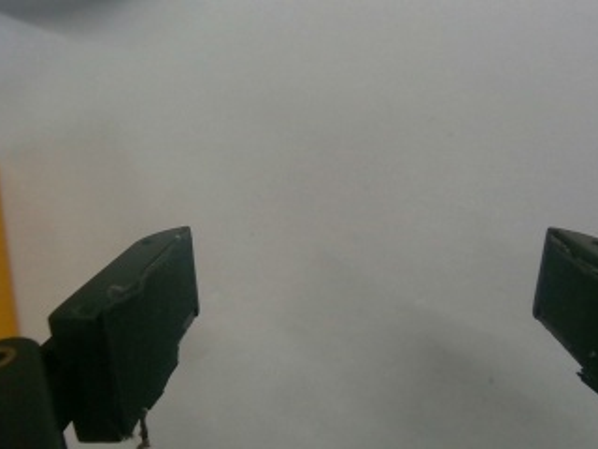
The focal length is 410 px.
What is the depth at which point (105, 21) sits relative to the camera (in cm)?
21.2

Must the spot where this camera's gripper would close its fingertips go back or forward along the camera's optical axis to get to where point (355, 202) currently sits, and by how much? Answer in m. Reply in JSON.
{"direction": "forward", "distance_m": 0.042}

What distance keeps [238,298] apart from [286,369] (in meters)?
0.03

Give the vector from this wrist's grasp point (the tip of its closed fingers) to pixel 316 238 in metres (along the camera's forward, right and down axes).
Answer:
(0.036, -0.011, -0.001)

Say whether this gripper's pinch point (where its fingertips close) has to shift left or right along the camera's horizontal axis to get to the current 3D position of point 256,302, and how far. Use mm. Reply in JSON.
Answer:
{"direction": "left", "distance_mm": 31}

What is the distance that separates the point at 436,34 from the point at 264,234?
13.6cm

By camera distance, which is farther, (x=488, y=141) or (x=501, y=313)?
(x=488, y=141)

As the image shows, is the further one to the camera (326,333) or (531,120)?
(531,120)

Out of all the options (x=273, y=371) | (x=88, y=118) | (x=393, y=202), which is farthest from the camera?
(x=88, y=118)

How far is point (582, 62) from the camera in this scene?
0.18 metres

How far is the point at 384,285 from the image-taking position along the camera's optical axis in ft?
0.45

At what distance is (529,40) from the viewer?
192 mm

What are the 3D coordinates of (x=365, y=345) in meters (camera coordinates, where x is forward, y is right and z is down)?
(0.129, 0.021, 0.039)

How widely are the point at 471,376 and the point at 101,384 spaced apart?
10.4cm

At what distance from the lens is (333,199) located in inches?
6.08

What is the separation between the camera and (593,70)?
180mm

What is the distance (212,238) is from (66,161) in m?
0.07

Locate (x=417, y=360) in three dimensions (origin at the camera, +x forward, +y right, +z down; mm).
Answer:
(125, 38, 43)

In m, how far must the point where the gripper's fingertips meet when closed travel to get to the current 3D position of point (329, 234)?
0.04

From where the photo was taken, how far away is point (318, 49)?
19.5 centimetres

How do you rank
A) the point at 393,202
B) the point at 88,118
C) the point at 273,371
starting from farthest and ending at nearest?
the point at 88,118 > the point at 393,202 > the point at 273,371

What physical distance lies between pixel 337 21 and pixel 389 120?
0.07 metres

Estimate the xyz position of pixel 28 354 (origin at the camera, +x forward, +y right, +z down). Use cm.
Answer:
(6.2, -3.9, 1.9)

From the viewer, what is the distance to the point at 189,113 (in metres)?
0.18

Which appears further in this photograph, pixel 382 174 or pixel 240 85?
pixel 240 85

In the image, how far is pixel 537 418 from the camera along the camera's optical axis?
0.378 feet

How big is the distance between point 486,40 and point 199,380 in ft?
0.65
